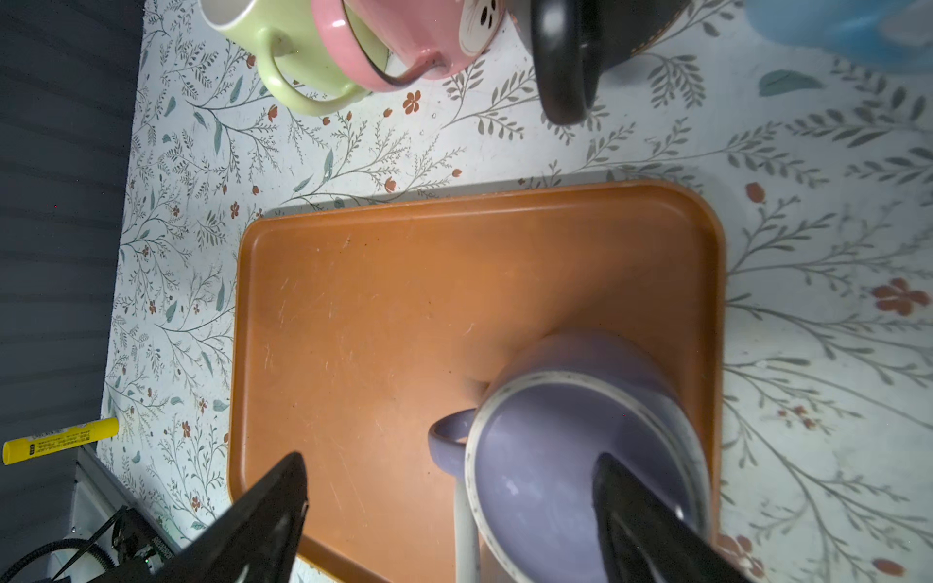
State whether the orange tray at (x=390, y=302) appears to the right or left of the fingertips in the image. left
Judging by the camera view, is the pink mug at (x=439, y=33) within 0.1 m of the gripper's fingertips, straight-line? nope
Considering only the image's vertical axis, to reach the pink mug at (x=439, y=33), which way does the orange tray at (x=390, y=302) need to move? up
